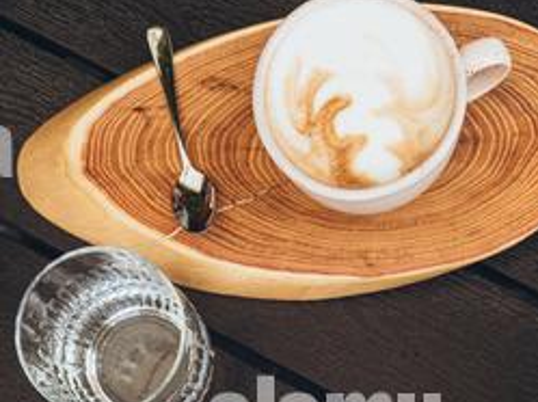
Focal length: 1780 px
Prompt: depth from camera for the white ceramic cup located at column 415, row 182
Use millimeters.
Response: 862 millimetres

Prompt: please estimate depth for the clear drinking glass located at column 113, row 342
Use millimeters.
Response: 938 millimetres

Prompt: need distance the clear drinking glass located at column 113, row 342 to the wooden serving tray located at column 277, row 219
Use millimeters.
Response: 110 millimetres

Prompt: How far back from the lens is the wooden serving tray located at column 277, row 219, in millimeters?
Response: 911 millimetres

